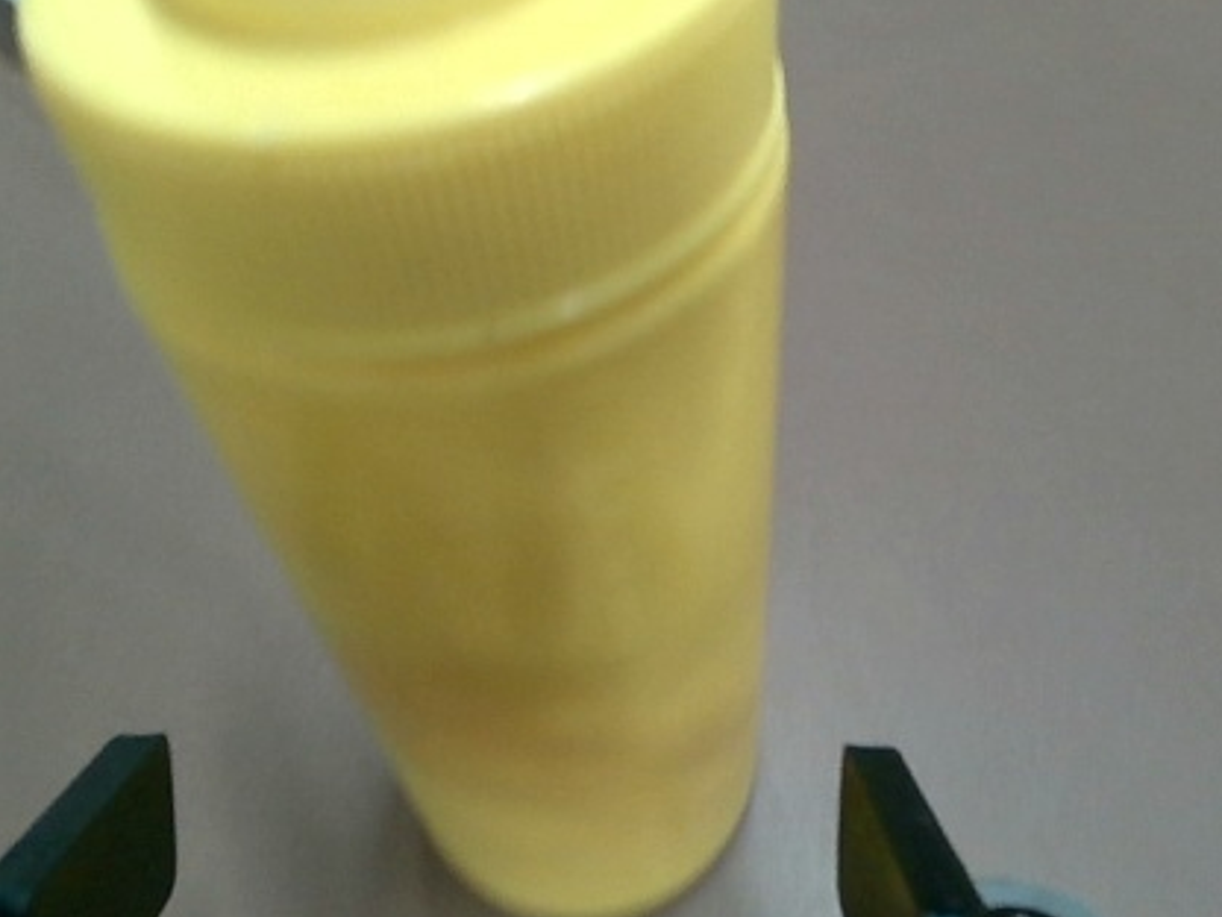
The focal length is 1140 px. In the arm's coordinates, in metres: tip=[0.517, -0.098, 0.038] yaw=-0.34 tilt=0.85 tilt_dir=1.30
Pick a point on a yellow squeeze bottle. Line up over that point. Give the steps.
Yellow squeeze bottle: at (398, 36)
Going straight down, the gripper lands at: (516, 771)
Offset right in the picture ≈ 0.008 m, ignoring height (the point only appears left of the landing spot because of the viewpoint)
Offset up in the picture ≈ 0.003 m
Picture right, in the arm's axes = (cos(yaw), sin(yaw)) = (cos(-0.34), sin(-0.34)) = (0.943, -0.333)
Picture up, in the arm's axes = (-sin(yaw), cos(yaw)) = (0.333, 0.943)
Move = offset right × picture right + offset up × picture up = 0.008 × (0.943, -0.333) + 0.003 × (0.333, 0.943) = (0.009, 0.000) m
New position = tip + move = (0.517, -0.098) + (0.009, 0.000) = (0.526, -0.098) m
Distance to move = √(0.009² + 0.000²) = 0.009 m
Lined up before the move (within 0.02 m)? 0.009 < 0.02, so yes
